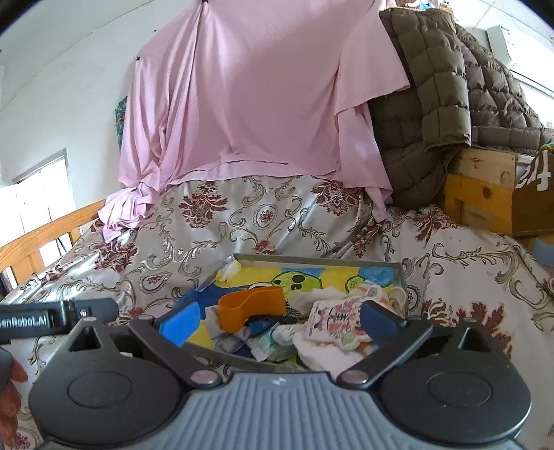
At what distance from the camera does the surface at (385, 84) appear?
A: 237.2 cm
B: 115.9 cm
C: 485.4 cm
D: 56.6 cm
D: 56.6 cm
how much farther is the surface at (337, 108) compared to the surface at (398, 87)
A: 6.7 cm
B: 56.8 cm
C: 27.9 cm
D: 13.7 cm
D: 13.7 cm
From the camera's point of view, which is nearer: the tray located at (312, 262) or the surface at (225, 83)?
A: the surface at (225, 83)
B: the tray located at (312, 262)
B: the tray located at (312, 262)
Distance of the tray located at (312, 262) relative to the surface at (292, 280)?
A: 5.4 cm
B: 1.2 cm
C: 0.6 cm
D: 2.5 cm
A: 5.4 cm
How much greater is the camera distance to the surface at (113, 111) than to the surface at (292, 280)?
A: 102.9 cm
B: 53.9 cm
B: 53.9 cm
